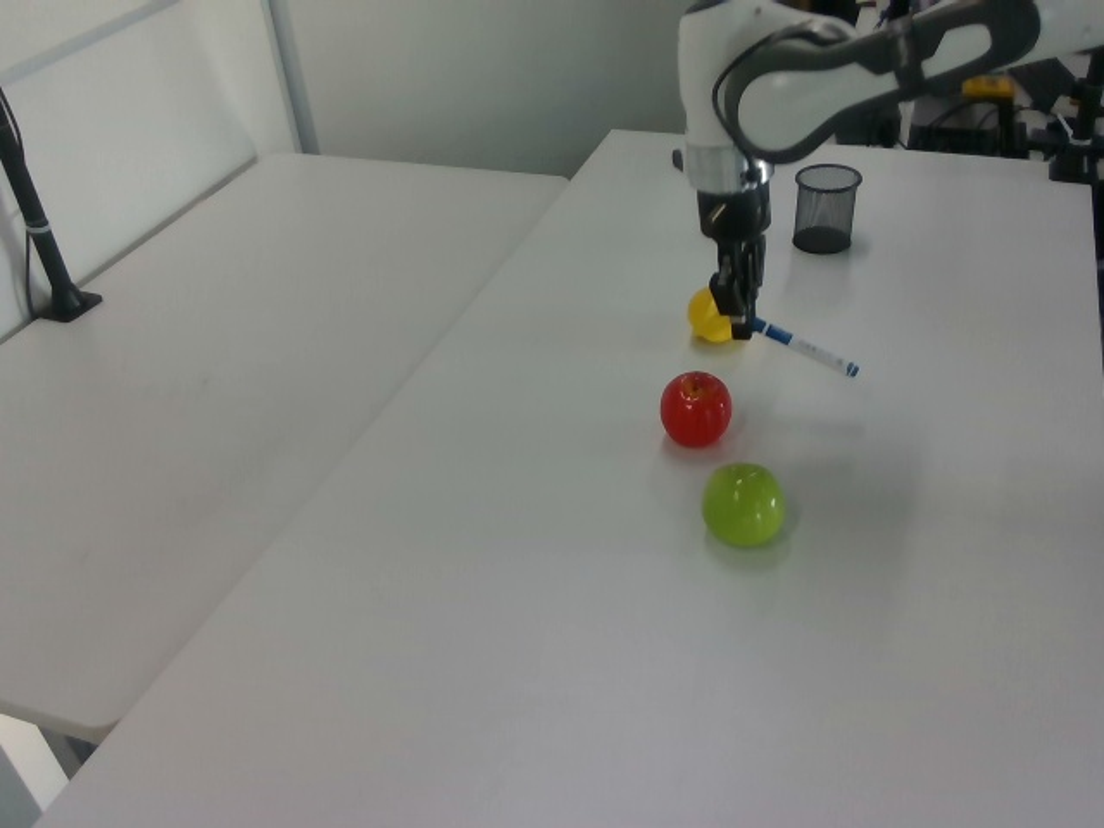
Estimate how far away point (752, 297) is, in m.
1.173
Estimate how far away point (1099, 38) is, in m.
0.841
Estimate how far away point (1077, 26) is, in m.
0.829
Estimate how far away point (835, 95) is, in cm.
88.5
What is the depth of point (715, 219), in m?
1.086
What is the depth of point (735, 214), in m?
1.074
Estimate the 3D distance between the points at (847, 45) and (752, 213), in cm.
22.7
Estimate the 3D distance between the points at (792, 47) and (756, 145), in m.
0.087
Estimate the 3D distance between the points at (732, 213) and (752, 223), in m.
0.025
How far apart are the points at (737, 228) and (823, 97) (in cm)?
21.2
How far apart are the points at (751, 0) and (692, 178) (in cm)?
18.0
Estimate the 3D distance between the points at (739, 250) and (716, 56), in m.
0.202
